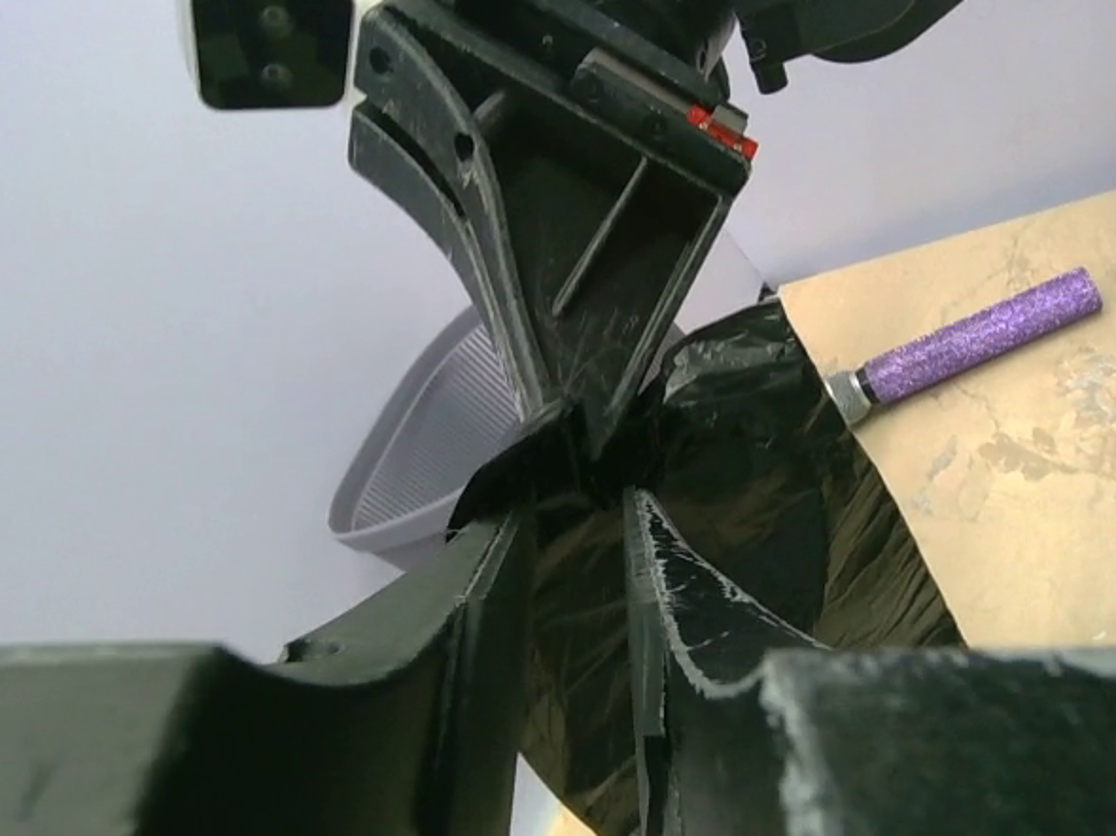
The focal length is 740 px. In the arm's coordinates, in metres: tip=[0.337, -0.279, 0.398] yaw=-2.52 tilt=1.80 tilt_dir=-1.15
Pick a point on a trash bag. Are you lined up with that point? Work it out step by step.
Trash bag: pixel (753, 466)
Spot straight below the gripper: (576, 509)
Offset right in the image ≈ 0.027 m
Offset up in the image ≈ 0.022 m
Image right, in the arm's axes = (cos(yaw), sin(yaw)) = (cos(-2.52), sin(-2.52)) = (-0.813, -0.582)
Image up, in the arm's axes = (-sin(yaw), cos(yaw)) = (0.582, -0.813)
Move = offset right × image right + offset up × image up = 0.027 × (-0.813, -0.582) + 0.022 × (0.582, -0.813) = (-0.009, -0.034) m
Target = tip + move = (0.337, -0.279) + (-0.009, -0.034) = (0.328, -0.313) m
Distance to move = √((-0.009)² + (-0.034)²) = 0.035 m
Lined up (within 0.02 m)? 0.035 ≥ 0.02, so no
